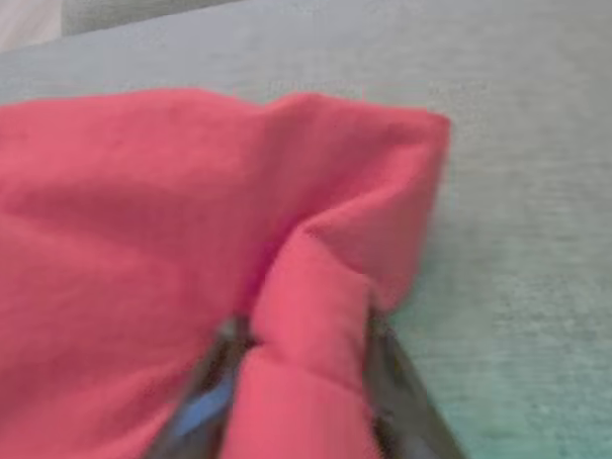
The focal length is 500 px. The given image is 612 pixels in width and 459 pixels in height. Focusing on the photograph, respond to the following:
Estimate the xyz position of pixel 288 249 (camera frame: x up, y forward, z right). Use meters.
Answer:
(-0.004, 0.100, -0.003)

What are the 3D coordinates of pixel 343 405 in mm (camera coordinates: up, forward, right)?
(-28, 76, 6)

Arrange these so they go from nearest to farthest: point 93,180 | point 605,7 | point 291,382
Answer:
point 291,382 → point 93,180 → point 605,7

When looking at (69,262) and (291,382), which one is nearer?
(291,382)

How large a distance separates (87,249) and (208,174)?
29 mm

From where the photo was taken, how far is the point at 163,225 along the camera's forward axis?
101 mm

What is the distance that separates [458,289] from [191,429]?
0.06 meters

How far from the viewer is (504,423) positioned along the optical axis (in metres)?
0.09

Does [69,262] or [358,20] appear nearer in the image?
[69,262]

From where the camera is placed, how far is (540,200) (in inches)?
4.72

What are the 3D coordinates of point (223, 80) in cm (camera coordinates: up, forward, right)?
(5.3, 18.6, -3.0)

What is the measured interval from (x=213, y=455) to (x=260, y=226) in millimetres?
46

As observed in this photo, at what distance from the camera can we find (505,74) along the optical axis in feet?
0.52

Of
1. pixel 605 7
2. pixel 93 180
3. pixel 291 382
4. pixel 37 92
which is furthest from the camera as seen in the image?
pixel 37 92

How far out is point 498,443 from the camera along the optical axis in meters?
0.08

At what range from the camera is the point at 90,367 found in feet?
0.30

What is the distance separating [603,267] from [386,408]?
2.36 inches

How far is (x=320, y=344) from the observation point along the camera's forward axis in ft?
0.28

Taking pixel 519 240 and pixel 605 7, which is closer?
pixel 519 240

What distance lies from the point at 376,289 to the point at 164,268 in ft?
0.14

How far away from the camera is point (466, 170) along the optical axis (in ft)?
0.43

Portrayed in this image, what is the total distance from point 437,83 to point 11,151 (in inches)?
4.68

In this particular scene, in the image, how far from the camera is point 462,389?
9.1 cm
